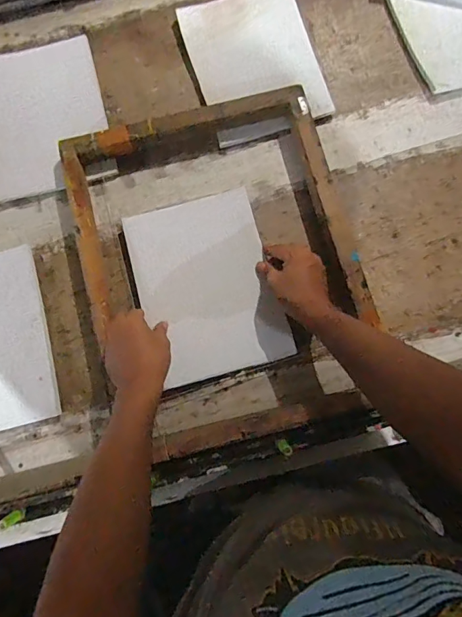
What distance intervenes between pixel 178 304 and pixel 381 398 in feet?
1.01

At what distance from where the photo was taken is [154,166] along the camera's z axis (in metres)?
0.68

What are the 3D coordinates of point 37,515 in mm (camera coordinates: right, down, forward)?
(-270, 287, 584)

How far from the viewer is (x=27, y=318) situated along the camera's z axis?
0.62 meters

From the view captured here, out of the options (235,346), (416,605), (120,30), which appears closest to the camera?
(416,605)

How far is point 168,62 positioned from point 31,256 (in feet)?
1.34

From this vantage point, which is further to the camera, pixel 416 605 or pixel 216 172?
pixel 216 172

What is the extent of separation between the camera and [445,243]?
0.67 metres

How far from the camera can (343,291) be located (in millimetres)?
627

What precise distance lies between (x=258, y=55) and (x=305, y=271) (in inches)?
15.72

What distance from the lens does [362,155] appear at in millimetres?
698

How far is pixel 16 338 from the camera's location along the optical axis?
62.4 cm

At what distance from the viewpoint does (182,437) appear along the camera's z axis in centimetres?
58.5

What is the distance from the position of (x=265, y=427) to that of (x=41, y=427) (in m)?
0.33

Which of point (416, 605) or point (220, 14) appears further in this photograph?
point (220, 14)

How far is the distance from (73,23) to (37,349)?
0.58m

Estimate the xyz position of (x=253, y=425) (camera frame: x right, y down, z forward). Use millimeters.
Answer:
(29, 160, 596)

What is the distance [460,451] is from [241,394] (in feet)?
0.97

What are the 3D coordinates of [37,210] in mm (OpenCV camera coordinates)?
(-324, -164, 670)

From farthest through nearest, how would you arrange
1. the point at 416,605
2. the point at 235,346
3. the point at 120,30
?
the point at 120,30
the point at 235,346
the point at 416,605

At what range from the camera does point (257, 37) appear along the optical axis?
2.261 feet

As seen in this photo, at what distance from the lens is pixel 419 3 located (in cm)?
71.1

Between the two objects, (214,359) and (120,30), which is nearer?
(214,359)
